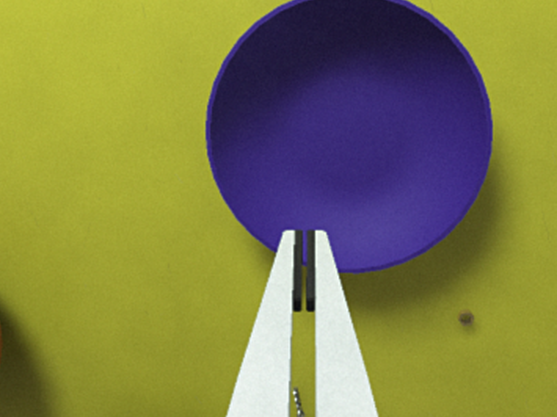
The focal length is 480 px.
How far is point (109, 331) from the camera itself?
1.295 feet

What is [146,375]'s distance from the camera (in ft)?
1.315

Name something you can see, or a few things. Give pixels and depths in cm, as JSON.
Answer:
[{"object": "bowl", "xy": [350, 127], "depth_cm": 30.4}, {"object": "bolt", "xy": [298, 405], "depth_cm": 37.6}, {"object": "nut", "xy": [465, 322], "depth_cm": 33.0}]

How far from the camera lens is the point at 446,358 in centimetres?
34.5

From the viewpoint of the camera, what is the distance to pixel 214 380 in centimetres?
39.0

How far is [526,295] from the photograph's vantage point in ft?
1.046

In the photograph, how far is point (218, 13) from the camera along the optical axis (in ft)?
0.993

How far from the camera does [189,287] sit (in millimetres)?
369

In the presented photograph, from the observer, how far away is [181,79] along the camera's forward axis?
1.053ft

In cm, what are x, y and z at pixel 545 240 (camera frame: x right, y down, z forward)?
(17.6, 2.1, 30.5)
